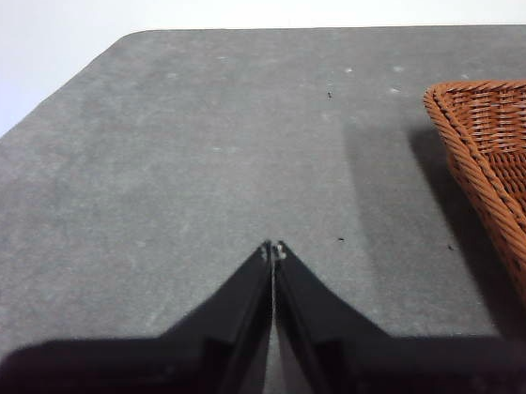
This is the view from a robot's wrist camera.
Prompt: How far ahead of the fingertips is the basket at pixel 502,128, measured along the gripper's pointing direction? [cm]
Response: Roughly 23.9 cm.

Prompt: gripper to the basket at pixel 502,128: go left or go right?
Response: It's right for the basket at pixel 502,128.

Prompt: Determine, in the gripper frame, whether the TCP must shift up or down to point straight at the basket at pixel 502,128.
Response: You'd move down.

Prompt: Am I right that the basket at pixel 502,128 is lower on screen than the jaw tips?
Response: No.

